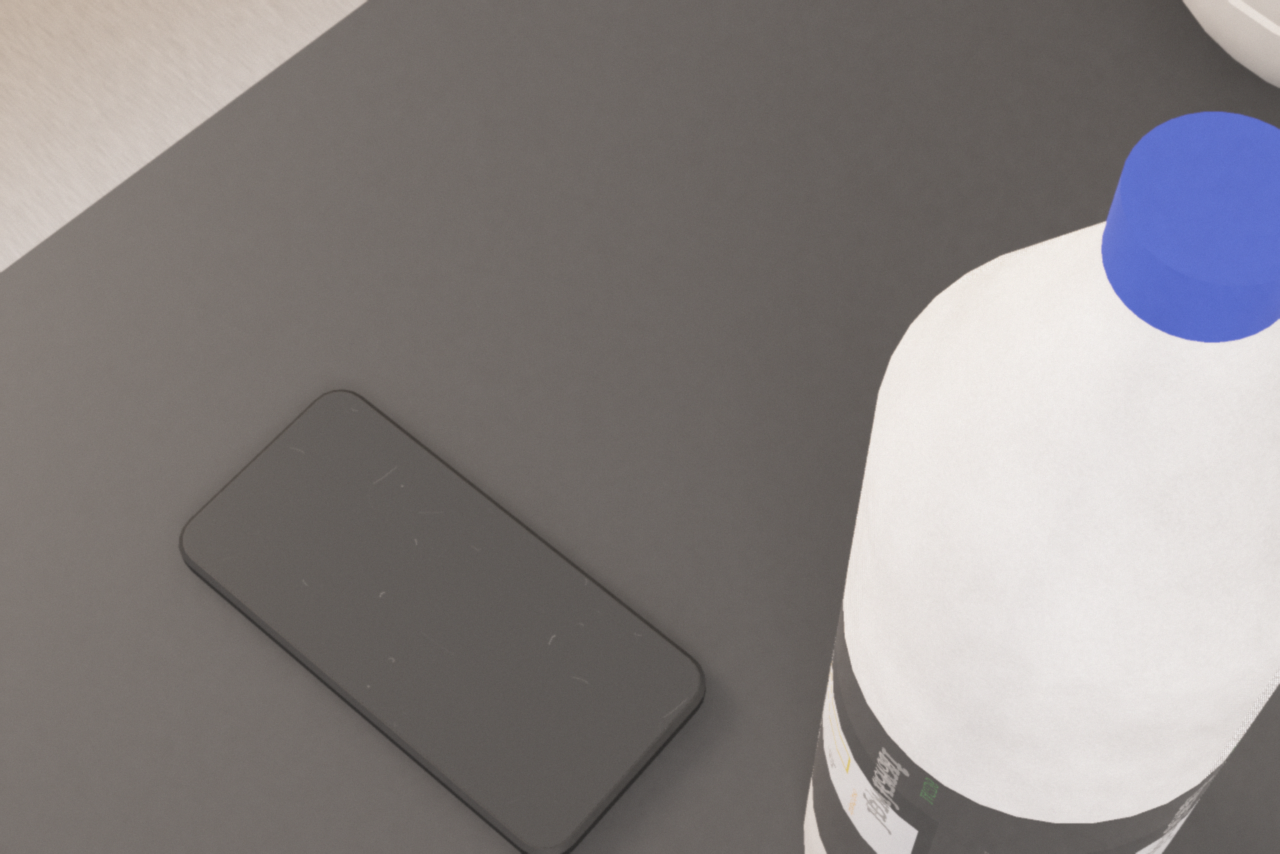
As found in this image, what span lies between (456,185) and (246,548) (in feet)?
0.466

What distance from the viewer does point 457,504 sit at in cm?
62.3

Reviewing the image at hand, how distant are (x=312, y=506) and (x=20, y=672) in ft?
0.310

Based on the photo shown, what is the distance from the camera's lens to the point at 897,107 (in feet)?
2.285

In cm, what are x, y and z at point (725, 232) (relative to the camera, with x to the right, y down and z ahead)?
(2.7, -6.1, 67.5)

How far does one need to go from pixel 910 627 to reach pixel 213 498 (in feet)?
0.970

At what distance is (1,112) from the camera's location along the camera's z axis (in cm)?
147.4

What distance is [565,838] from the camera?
57.6 cm

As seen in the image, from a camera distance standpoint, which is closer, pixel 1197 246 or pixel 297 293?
pixel 1197 246

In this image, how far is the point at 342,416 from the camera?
637 millimetres

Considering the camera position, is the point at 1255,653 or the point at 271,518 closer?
the point at 1255,653

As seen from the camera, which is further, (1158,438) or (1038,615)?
(1038,615)

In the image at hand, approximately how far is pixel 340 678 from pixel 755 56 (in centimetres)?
25.2

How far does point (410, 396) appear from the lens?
0.649 metres

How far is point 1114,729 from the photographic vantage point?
1.237 feet

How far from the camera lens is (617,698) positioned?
1.949ft

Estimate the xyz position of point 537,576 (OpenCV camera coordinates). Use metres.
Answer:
(-0.029, 0.043, 0.612)

